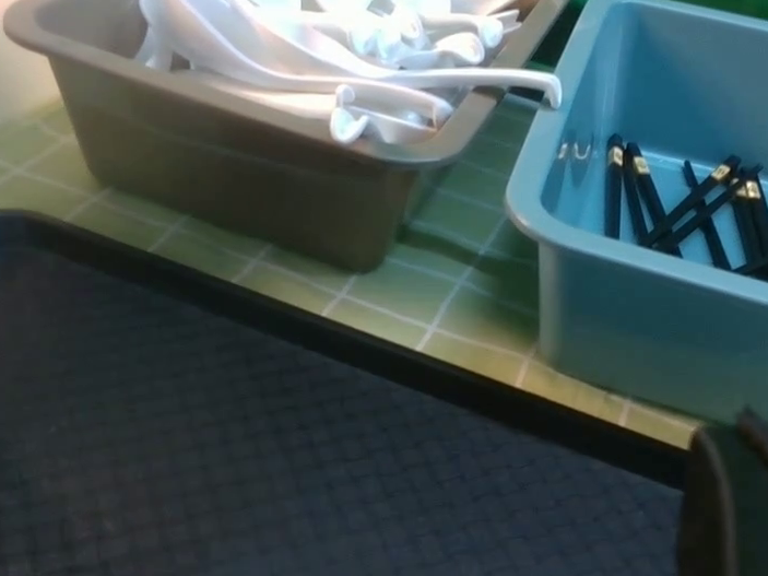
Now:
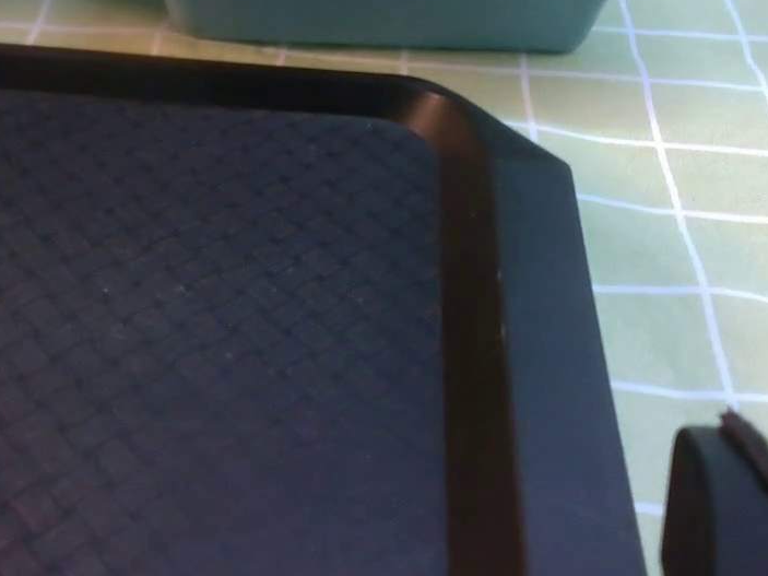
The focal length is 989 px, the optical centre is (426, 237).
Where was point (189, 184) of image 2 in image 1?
[531, 520]
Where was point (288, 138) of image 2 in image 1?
[620, 498]
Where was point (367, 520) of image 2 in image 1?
out of view
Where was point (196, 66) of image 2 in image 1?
[555, 407]
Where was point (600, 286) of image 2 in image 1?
out of view
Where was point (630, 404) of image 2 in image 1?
out of view
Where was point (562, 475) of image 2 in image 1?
out of view
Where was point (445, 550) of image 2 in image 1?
out of view
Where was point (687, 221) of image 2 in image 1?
out of view
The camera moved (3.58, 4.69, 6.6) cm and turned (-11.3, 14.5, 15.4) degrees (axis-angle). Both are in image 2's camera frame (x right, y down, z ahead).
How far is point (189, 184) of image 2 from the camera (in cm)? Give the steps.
Match in image 1: (531, 520)
Lens distortion: small
With the camera's turn undone = (531, 520) rotated by (11.3, -14.5, -15.4) degrees = (326, 315)
Parallax in x = 326 - 189 = 137 px
Pixels from centre = 326 - 426 = -100 px
Depth = (focal length * move right - pixels from centre * move ahead) / parallax = (989 * 3.58 - (-100) * 6.6) / 137 = (3540.62 - (-660)) / 137 = 4200.62 / 137 = 30.7 cm
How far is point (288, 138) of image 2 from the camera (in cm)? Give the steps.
Match in image 1: (620, 498)
Lens distortion: small
With the camera's turn undone = (620, 498) rotated by (11.3, -14.5, -15.4) degrees = (401, 270)
Parallax in y = 270 - 138 = 132 px
Pixels from centre = 270 - 237 = 33 px
Depth = (focal length * move down - pixels from centre * move ahead) / parallax = (989 * 4.69 - 33 * 6.6) / 132 = (4638.41 - 217.8) / 132 = 4420.61 / 132 = 33.5 cm
